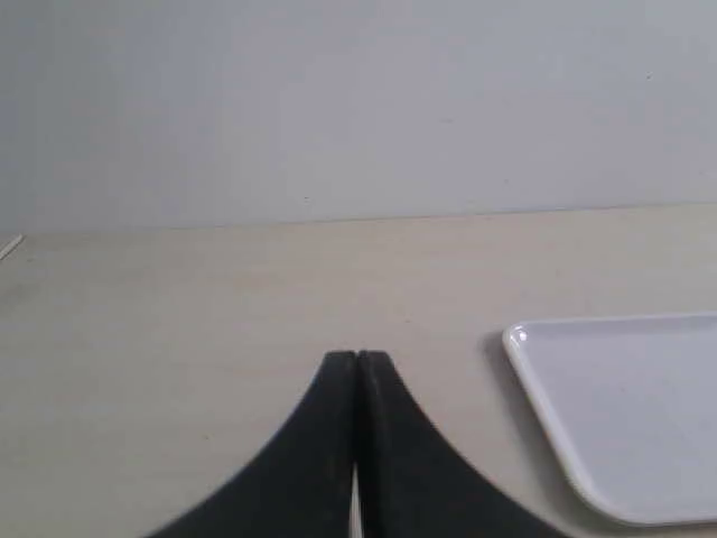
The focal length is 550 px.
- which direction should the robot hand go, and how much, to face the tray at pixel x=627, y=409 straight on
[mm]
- 189 millimeters to the right, 174 millimeters down
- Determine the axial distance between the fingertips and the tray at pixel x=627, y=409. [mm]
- 225 millimeters
